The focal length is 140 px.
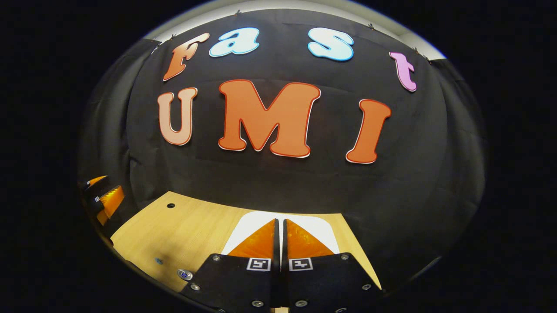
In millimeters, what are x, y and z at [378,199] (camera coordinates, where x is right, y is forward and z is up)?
(522, 572, -238)

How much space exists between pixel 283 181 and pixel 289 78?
468 mm

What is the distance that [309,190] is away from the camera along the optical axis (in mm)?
601

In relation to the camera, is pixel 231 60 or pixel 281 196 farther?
pixel 281 196

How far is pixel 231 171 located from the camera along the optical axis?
0.600 m

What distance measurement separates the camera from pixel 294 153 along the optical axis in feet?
1.735

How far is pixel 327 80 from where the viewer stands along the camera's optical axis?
1.309 feet

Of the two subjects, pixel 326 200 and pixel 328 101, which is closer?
pixel 328 101

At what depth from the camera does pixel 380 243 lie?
1.811ft

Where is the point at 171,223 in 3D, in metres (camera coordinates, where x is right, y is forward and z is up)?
(-0.526, 0.454, -0.349)

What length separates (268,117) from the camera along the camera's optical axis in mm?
479

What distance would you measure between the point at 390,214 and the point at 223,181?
99.6 cm

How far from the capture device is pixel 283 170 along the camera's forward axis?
0.569 meters

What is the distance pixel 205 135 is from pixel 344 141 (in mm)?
573

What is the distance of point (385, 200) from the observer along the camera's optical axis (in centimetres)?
57.0

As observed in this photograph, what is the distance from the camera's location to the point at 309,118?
46.6cm

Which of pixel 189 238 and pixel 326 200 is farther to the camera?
pixel 326 200

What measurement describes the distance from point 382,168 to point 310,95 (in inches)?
18.71

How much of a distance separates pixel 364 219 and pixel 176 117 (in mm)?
1182

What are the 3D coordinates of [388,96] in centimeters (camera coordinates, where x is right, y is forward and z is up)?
(45.3, 38.3, 29.9)

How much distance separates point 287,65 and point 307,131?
289 millimetres
